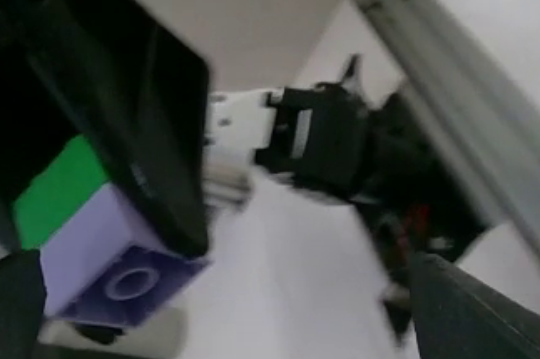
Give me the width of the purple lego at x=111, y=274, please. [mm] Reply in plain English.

About 34 mm across.

